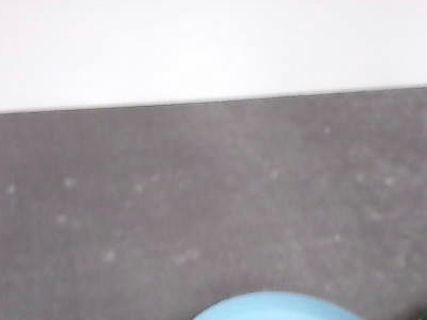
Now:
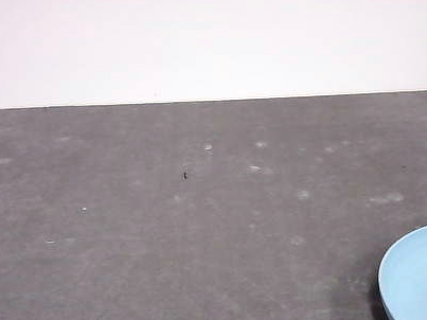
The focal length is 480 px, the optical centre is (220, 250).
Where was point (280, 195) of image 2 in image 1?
[85, 259]
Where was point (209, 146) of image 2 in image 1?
[12, 188]
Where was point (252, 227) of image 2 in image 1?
[55, 308]
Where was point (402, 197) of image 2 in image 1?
[198, 253]
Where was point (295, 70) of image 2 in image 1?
[105, 80]
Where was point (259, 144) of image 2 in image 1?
[67, 183]
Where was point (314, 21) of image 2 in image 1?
[119, 33]
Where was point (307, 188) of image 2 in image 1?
[113, 246]
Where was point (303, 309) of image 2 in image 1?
out of view
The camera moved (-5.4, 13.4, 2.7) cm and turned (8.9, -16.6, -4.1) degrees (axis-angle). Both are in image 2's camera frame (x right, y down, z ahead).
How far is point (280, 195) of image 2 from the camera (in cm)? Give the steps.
Same point in image 1: (85, 259)
Lens distortion: small
With the camera's turn undone = (85, 259) rotated by (-8.9, 16.6, 4.1) degrees = (224, 329)
Shift in y = 329 - 195 = 134 px
Pixels from centre = 329 - 250 = 79 px
Depth = (focal length * move down - pixels from centre * move ahead) / shift = (480 * 13.4 - 79 * 2.7) / 134 = (6432 - 213.3) / 134 = 6218.7 / 134 = 46.4 cm
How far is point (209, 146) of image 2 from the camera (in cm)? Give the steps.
Same point in image 1: (12, 188)
Lens distortion: small
With the camera's turn undone = (12, 188) rotated by (-8.9, 16.6, 4.1) degrees = (166, 256)
Shift in y = 256 - 146 = 110 px
Pixels from centre = 256 - 250 = 6 px
Depth = (focal length * move down - pixels from centre * move ahead) / shift = (480 * 13.4 - 6 * 2.7) / 110 = (6432 - 16.2) / 110 = 6415.8 / 110 = 58.3 cm
